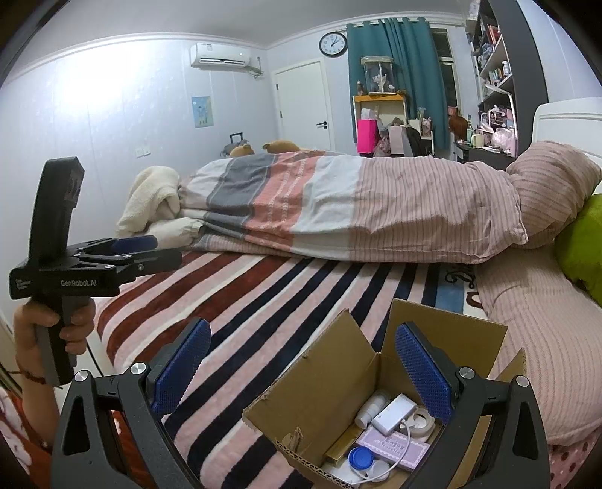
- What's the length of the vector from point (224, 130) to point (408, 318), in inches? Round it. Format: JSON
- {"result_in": 119}
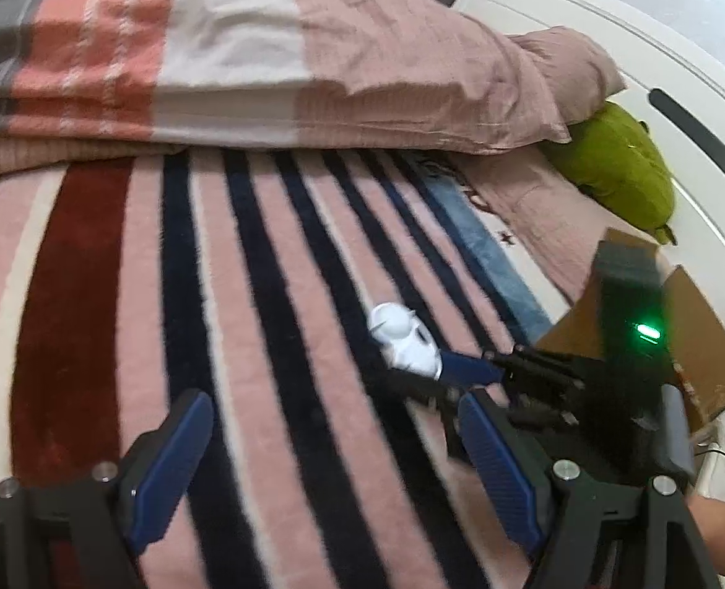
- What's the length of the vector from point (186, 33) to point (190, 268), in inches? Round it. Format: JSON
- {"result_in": 10}
